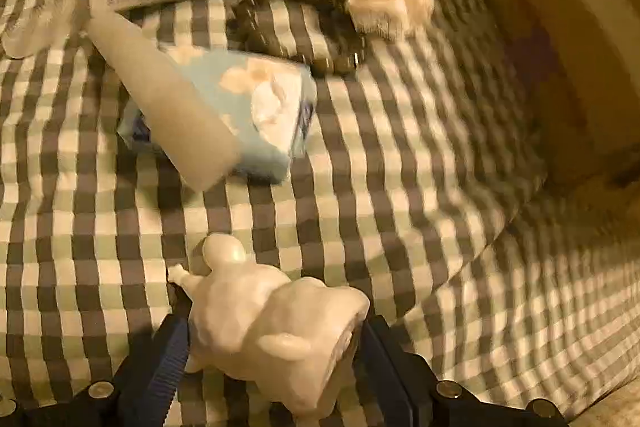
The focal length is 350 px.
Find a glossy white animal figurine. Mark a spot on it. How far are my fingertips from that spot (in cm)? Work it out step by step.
Where the fingertips would meet: pixel (273, 325), depth ~ 13.1 cm
Glossy white animal figurine: pixel (285, 335), depth ~ 10.1 cm
Ahead = object depth - fingertip depth = 10.1 - 13.1 = -3.0 cm
Right of the fingertips ~ 0.4 cm
Down from the fingertips ~ -0.5 cm
Straight-line distance = sqrt(ahead**2 + right**2 + down**2) = sqrt((-3.0)**2 + 0.4**2 + (-0.5)**2) = 3.1 cm
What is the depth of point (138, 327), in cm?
12.2
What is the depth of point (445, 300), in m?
0.144
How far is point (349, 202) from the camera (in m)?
0.147
